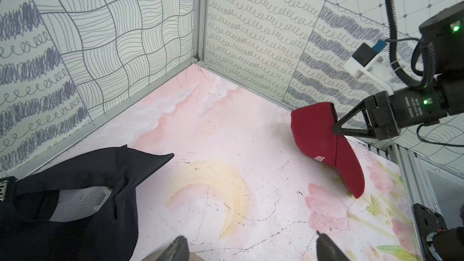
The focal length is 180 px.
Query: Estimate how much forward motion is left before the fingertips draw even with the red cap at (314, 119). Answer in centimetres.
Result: 30.5 centimetres.
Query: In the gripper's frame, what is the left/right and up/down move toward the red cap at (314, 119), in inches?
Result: Move 5.2 inches to the right and 1.9 inches down.
